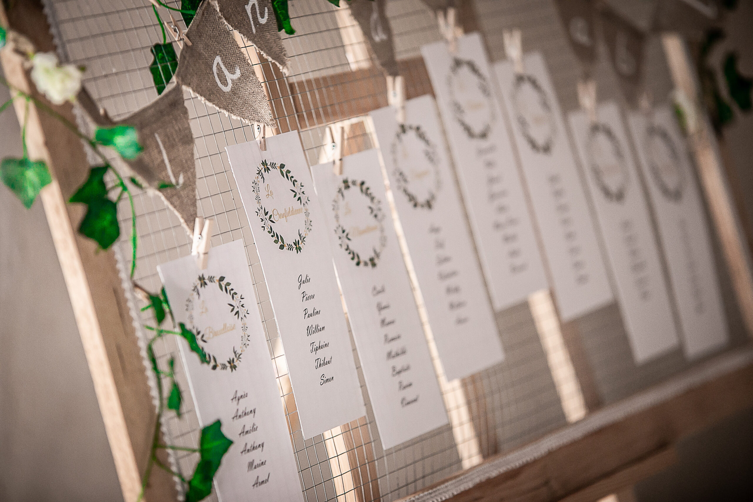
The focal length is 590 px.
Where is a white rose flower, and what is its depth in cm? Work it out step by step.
Pixel: (55, 77)
Endpoints: (31, 56), (75, 96)
Size in the image = sqrt((75 - 31)^2 + (96 - 56)^2) = 59 px
Real size: about 3.6 cm
Distance from the camera = focal length * real size / size in the image = 590 * 3.6 / 59 = 36.0 cm
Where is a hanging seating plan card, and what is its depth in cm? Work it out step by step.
Pixel: (300, 280)
Endpoints: (266, 140), (334, 427)
Size in the image = sqrt((334 - 266)^2 + (427 - 140)^2) = 295 px
Real size: about 21.8 cm
Distance from the camera = focal length * real size / size in the image = 590 * 21.8 / 295 = 43.6 cm
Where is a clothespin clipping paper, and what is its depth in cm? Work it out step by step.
Pixel: (202, 241)
Endpoints: (199, 269), (202, 218)
Size in the image = sqrt((202 - 199)^2 + (269 - 218)^2) = 51 px
Real size: about 3.5 cm
Distance from the camera = focal length * real size / size in the image = 590 * 3.5 / 51 = 40.5 cm
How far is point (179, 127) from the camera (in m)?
0.405
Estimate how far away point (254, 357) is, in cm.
41.8
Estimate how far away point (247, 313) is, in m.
0.418
